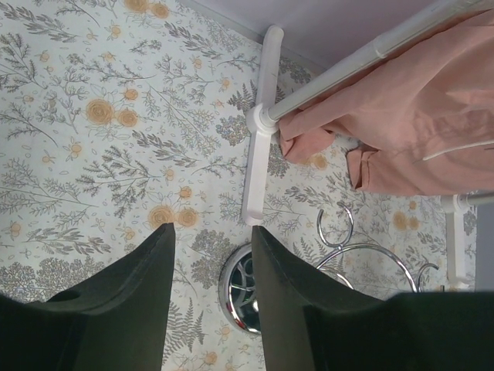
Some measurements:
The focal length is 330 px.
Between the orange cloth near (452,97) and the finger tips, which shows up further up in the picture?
the orange cloth near (452,97)

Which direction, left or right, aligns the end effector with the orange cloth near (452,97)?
right

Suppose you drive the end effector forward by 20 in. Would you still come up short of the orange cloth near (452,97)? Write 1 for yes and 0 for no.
0

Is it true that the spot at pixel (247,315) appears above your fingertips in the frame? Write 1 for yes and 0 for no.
0

